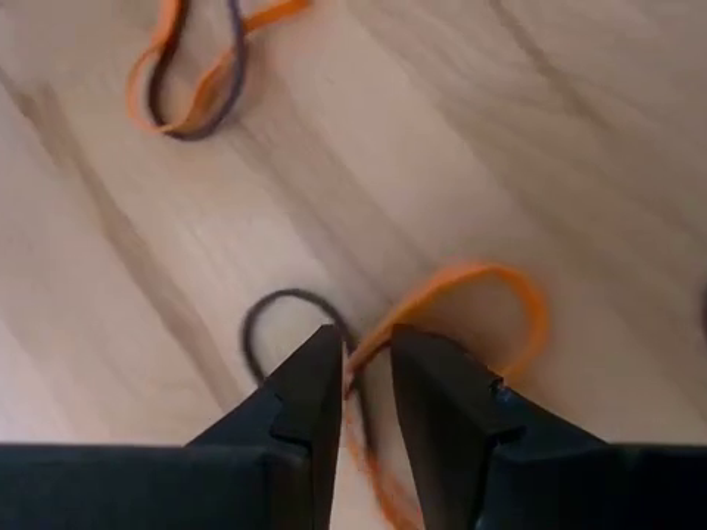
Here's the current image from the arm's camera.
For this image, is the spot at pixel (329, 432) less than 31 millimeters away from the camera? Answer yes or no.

no

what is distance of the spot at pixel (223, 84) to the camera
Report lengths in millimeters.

128 millimeters

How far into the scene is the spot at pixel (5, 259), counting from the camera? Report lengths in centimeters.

14.6 centimeters

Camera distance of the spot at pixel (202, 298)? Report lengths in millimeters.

131 millimeters

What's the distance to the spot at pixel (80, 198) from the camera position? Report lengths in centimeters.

13.9 centimeters

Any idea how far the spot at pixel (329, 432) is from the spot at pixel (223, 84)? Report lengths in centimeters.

9.8 centimeters

